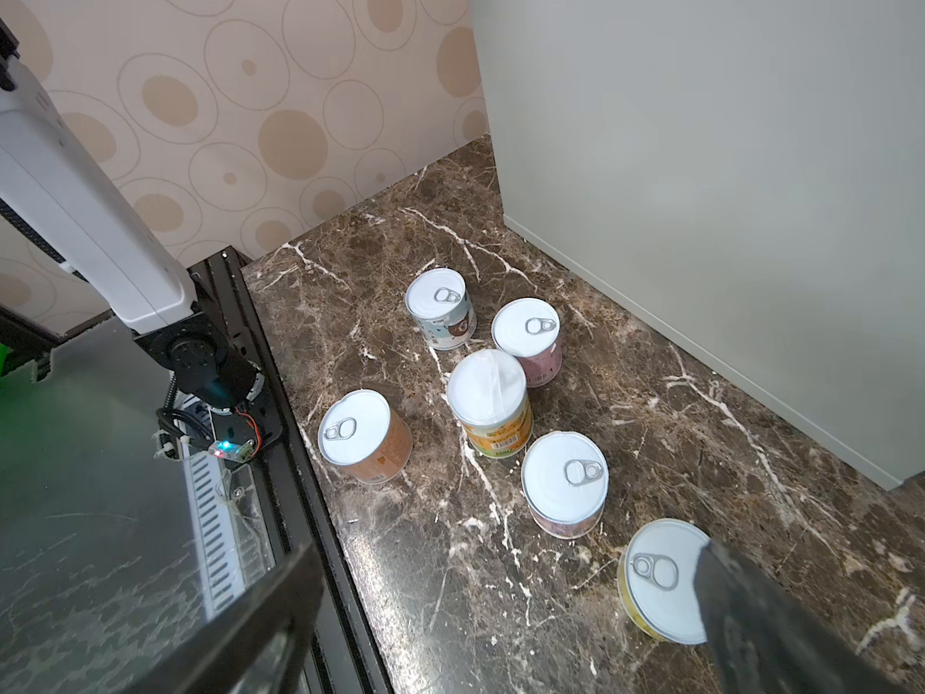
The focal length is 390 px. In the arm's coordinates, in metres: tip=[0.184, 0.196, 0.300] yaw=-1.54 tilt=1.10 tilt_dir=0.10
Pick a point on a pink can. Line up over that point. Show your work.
Pink can: at (528, 321)
Spot straight below the gripper: (554, 620)
Offset right in the image ≈ -0.007 m
Offset up in the image ≈ 0.254 m
Image right, in the arm's axes = (cos(yaw), sin(yaw)) = (cos(-1.54), sin(-1.54)) = (0.031, -1.000)
Image up, in the arm's axes = (-sin(yaw), cos(yaw)) = (1.000, 0.031)
Move = offset right × image right + offset up × image up = -0.007 × (0.031, -1.000) + 0.254 × (1.000, 0.031) = (0.254, 0.015) m
Target = tip + move = (0.184, 0.196) + (0.254, 0.015) = (0.438, 0.211) m
Length of the move = √(0.254² + 0.015²) = 0.254 m
Lined up before moving (within 0.02 m)? 0.254 ≥ 0.02, so no
